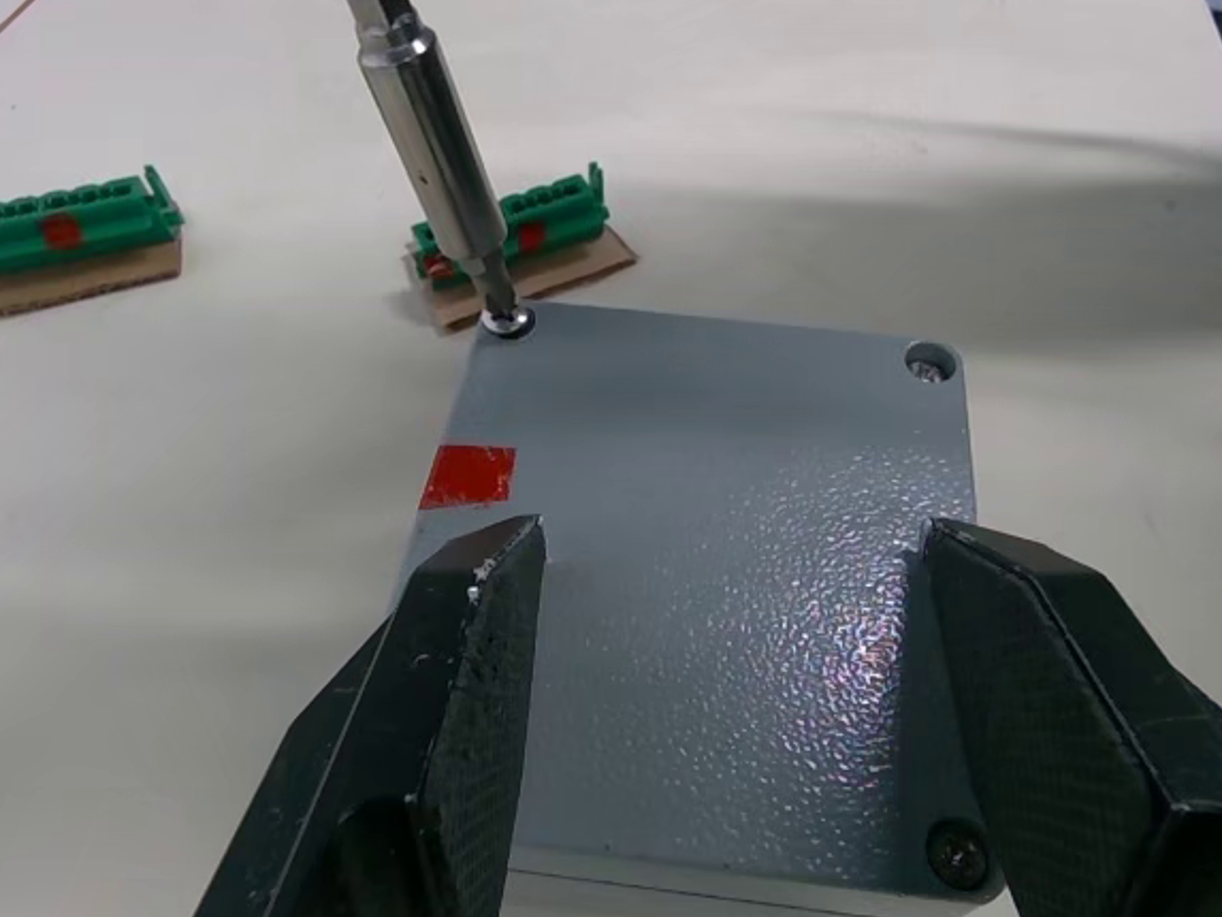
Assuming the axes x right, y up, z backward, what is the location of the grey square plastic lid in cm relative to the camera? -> 1.0, 0.0, -10.9
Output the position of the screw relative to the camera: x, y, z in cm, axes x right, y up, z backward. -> 2.9, -3.7, -8.2
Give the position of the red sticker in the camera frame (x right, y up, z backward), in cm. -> -2.5, 0.0, -11.1
